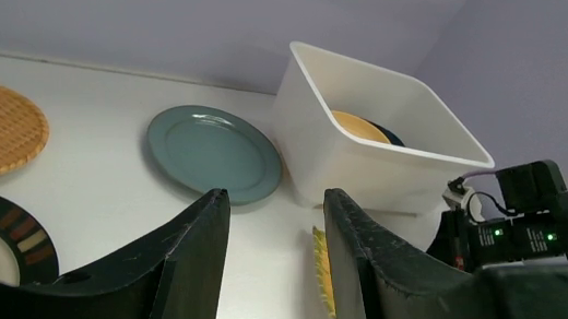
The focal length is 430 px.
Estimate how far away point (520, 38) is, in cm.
89.0
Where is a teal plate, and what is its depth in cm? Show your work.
Position in the image: (204, 148)
Edge pixels: (149, 126), (280, 179)
Span in pixels = √((280 − 149)² + (179 − 126)²) = 141 px
Physical span ≈ 21.6 cm
Distance from the camera = focal length × physical span ÷ span in pixels = 430 × 21.6 ÷ 141 = 65.9 cm
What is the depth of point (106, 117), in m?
0.642
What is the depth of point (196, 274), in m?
0.099
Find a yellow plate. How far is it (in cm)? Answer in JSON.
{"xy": [357, 123], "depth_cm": 79.6}
